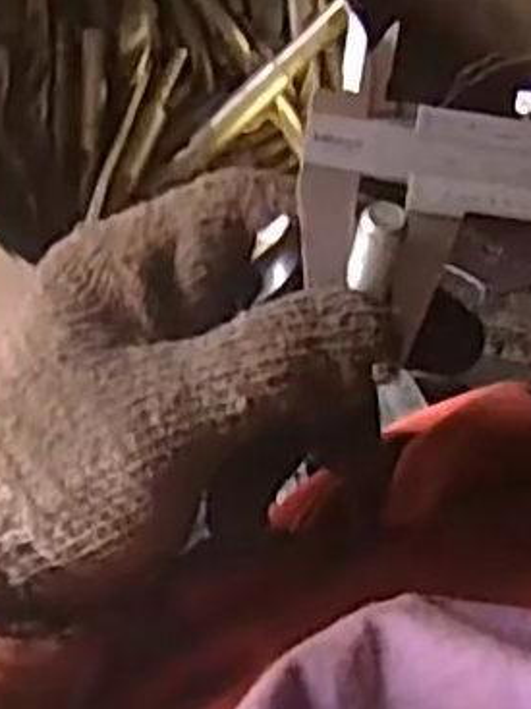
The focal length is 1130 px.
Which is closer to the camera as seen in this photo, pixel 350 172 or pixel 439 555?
pixel 350 172

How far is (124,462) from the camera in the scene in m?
0.276

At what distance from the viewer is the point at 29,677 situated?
0.319 meters

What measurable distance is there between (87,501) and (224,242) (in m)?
0.075

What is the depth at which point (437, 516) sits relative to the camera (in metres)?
0.359

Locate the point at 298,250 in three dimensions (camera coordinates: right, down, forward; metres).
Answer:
(0.009, -0.028, 0.296)

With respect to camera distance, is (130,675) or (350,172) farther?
(130,675)

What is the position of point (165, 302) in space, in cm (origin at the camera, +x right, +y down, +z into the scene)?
(-2.7, -1.4, 30.1)

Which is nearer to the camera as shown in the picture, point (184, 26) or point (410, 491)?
point (410, 491)

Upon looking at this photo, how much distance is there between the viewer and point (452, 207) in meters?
0.290

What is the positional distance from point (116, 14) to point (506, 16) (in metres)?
0.178

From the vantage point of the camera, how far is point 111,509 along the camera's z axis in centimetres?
28.1

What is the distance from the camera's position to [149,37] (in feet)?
1.589

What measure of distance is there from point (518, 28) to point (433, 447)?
0.230m

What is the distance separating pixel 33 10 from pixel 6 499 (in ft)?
0.913

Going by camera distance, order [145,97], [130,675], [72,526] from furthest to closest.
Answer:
[145,97] > [130,675] > [72,526]

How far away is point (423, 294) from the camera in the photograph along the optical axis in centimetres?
29.4

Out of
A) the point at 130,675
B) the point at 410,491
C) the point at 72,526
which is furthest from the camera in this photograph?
the point at 410,491

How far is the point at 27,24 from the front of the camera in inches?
19.27

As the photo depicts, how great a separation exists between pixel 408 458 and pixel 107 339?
12.7 centimetres

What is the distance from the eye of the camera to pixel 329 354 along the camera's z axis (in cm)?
27.9

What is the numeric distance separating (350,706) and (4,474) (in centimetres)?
9.9

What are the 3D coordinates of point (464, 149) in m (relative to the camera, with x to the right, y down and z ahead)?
(0.051, -0.053, 0.286)
